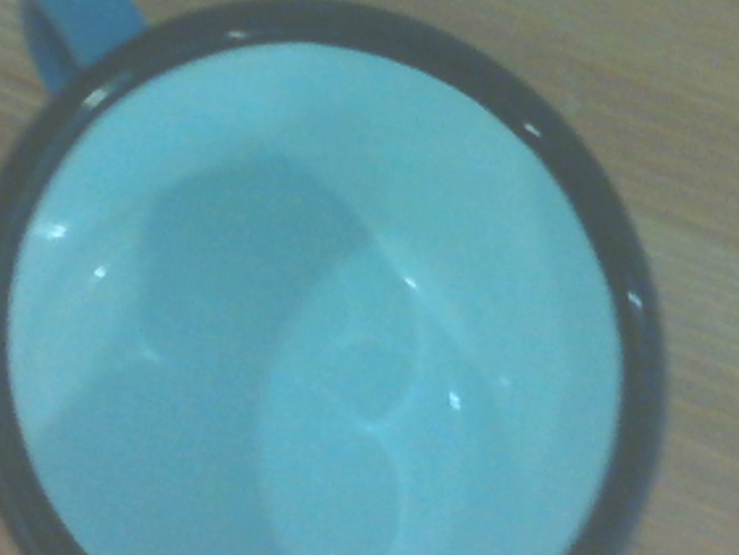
depth of the point at (x=527, y=69) (mm): 297
the point at (x=721, y=430) range from camera (mm): 292
depth reading for the point at (x=727, y=411) (mm): 292
the point at (x=671, y=403) observed depth (mm): 291
